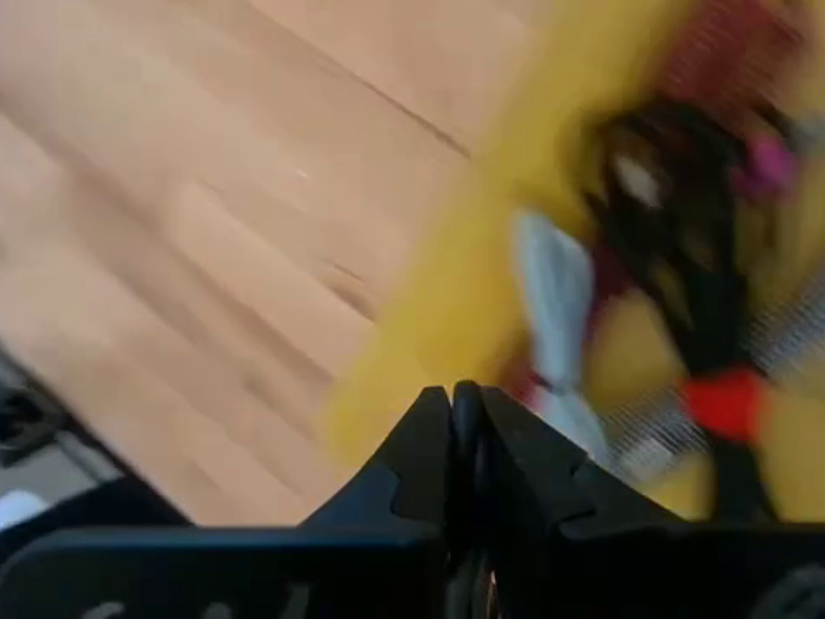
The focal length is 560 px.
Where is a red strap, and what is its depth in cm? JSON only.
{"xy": [722, 396], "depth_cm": 17.1}
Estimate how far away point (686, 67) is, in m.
0.166
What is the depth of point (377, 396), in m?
0.278
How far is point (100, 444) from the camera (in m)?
0.423
